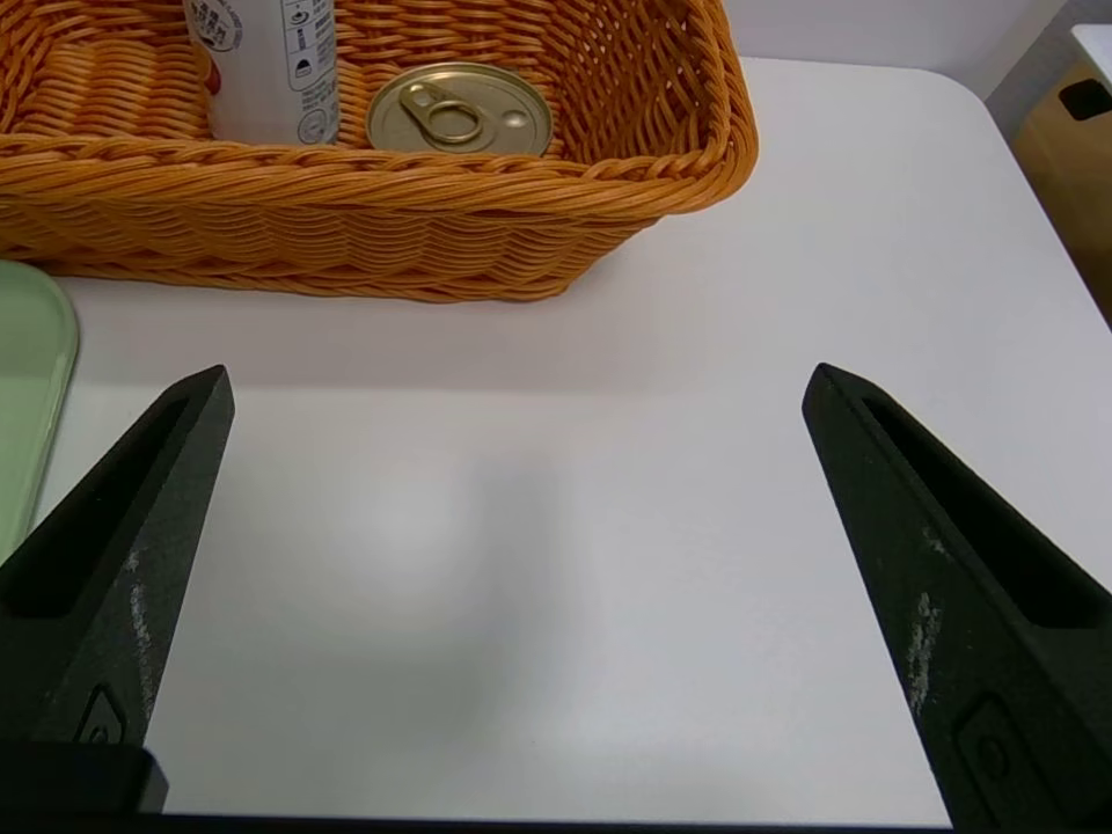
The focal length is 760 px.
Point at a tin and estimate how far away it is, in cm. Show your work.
Location: (458, 108)
Edges: (370, 106), (549, 109)
Span in the image = √((549 − 370)² + (109 − 106)²) = 179 px
True span ≈ 6.6 cm
Distance = focal length × true span ÷ span in the image = 760 × 6.6 ÷ 179 = 28.0 cm
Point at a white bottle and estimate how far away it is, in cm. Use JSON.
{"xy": [266, 38], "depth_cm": 24.4}
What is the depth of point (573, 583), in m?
0.24
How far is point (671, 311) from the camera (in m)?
0.31
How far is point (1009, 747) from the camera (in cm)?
7.6
